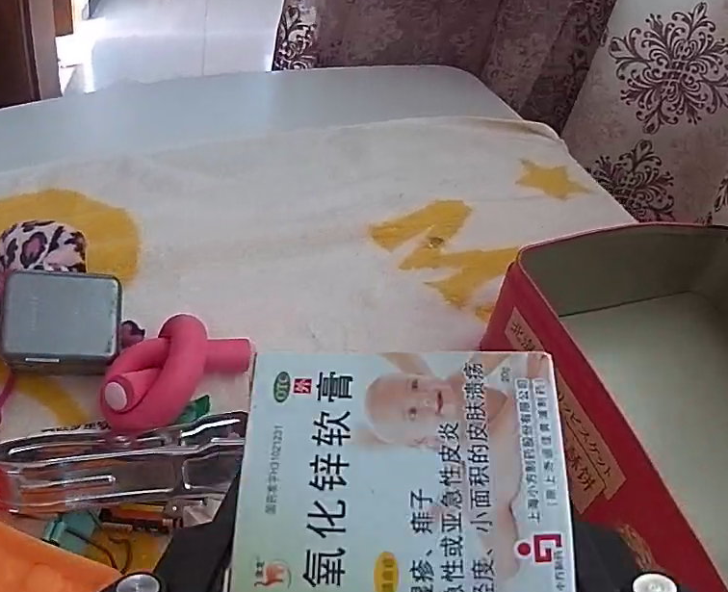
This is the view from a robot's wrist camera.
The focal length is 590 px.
[request] How far apart, point to point, are pixel (89, 130) and pixel (50, 33)?
1. 123.4cm
2. 68.8cm
3. 396.9cm
4. 221.3cm
[reply] 1. 123.4cm
[request] Need depth of pixel (31, 494) from the camera.
1. 16.6cm
2. 11.2cm
[reply] 1. 16.6cm
[request] Can you tell me which is farther away, pixel (50, 33) or pixel (70, 373)?
1. pixel (70, 373)
2. pixel (50, 33)
[reply] 2. pixel (50, 33)
[request] Say how far pixel (648, 420) is from pixel (31, 494).
1. 26.5cm
2. 12.9cm
3. 54.4cm
4. 6.3cm
[reply] 1. 26.5cm
[request] How far is pixel (89, 130) from me, looking through this camera?
1. 86.2cm
2. 41.4cm
3. 28.7cm
4. 59.7cm
[reply] 2. 41.4cm
